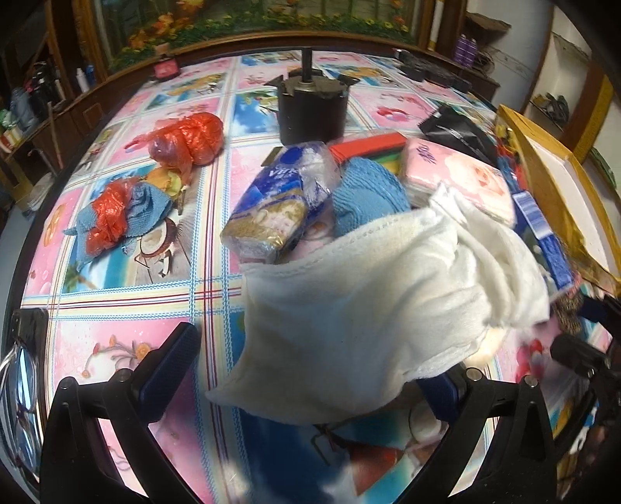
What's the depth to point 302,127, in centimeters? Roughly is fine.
17cm

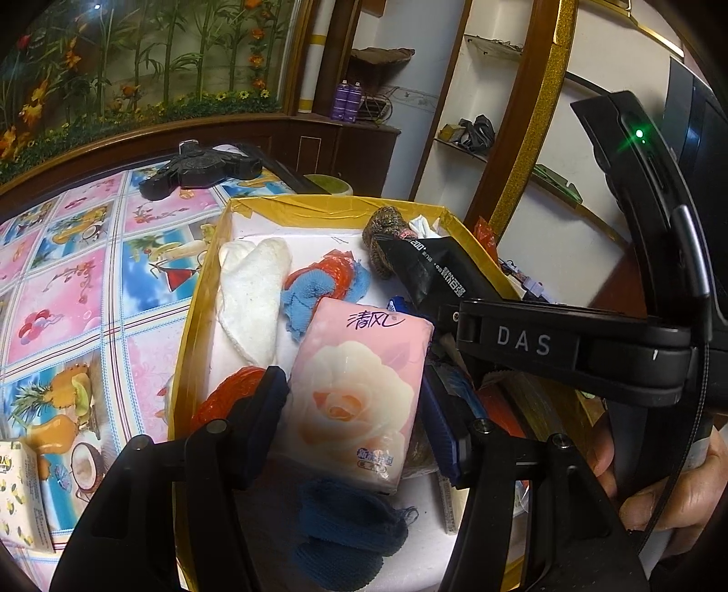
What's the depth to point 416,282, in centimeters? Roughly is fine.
17cm

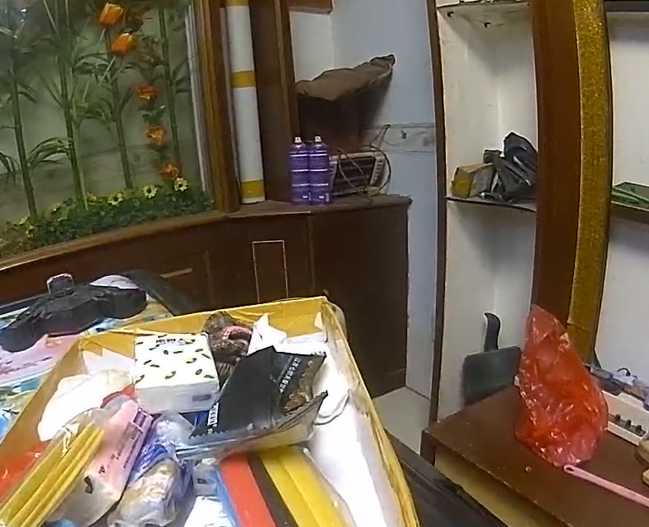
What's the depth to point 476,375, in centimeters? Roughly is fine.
142cm

